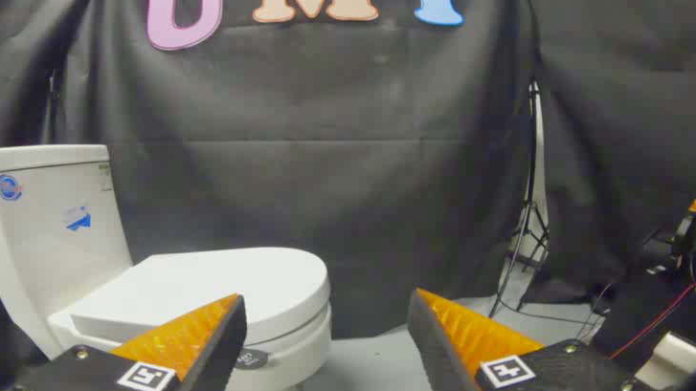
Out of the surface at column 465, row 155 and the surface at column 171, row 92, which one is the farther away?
the surface at column 465, row 155

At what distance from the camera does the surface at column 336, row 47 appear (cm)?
53.2 cm

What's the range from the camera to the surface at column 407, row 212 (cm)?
60.7 cm

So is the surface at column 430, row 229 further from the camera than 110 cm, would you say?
no

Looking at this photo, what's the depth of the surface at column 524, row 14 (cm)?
57.8 cm

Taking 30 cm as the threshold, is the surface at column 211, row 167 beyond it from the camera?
yes

